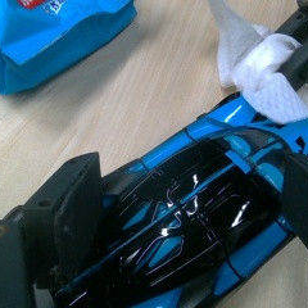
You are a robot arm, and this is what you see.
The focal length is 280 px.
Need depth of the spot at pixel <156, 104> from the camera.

0.169 m

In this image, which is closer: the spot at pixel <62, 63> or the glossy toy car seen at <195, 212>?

the glossy toy car seen at <195, 212>

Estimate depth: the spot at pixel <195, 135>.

0.116 m

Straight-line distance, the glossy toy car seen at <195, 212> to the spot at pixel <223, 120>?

0.061 m

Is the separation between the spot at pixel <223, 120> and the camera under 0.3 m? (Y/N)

Y

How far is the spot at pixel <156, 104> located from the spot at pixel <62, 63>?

0.063 m

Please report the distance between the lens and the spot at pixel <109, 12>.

0.165 m

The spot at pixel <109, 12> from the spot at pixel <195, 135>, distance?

0.100 m

